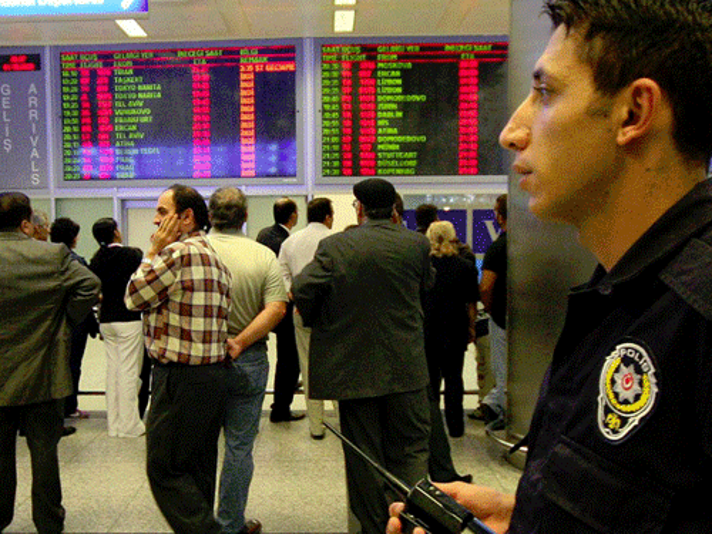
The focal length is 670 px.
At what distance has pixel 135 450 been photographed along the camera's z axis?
447 centimetres

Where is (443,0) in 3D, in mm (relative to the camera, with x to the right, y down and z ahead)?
(760, -2312, 5795)

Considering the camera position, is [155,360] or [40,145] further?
[40,145]

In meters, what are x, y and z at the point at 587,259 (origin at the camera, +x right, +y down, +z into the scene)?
(1.26, -0.04, 3.64)

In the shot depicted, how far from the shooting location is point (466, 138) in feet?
23.0

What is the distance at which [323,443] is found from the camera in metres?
4.61

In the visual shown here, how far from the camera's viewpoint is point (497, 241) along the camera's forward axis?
14.9 feet

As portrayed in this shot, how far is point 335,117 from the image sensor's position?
7098 mm

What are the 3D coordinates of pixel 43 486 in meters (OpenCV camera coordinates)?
(-1.47, 1.03, 3.13)

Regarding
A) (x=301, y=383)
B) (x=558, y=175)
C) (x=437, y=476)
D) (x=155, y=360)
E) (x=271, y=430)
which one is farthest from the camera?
(x=301, y=383)

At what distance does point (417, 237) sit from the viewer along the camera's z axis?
3253mm

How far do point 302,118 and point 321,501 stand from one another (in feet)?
14.9

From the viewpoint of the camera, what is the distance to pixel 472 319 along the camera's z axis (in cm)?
457

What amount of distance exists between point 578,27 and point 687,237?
1.03ft

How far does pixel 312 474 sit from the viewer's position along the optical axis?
4.02 metres

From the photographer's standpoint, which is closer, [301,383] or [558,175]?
[558,175]

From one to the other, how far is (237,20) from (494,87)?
8.84 feet

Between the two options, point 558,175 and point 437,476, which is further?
point 437,476

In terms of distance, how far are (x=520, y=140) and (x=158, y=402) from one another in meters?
2.17

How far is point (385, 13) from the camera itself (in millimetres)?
6144

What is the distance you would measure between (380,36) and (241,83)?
5.09 feet

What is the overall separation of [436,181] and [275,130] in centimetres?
181

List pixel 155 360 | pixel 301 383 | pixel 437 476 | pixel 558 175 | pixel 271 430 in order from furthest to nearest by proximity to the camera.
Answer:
pixel 301 383 > pixel 271 430 > pixel 437 476 > pixel 155 360 > pixel 558 175
